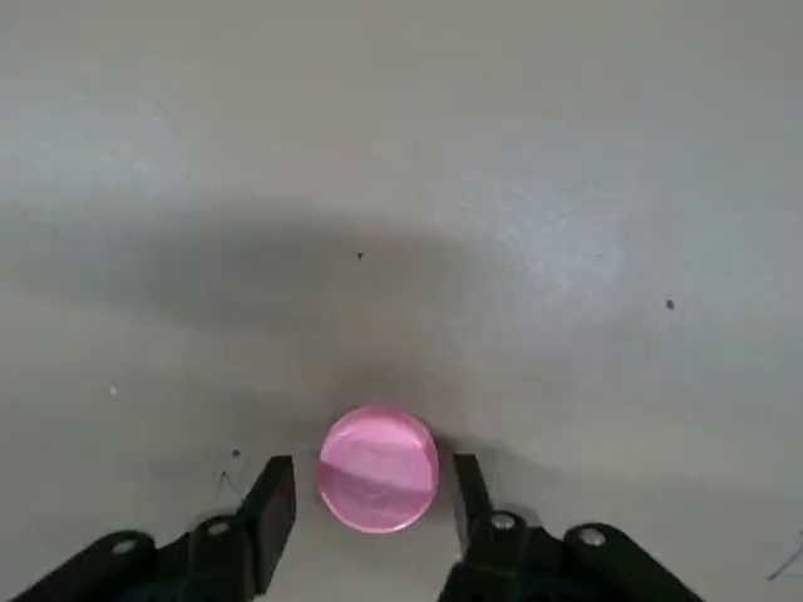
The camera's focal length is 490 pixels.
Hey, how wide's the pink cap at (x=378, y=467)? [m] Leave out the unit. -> 0.037
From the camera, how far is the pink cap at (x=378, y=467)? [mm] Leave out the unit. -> 147
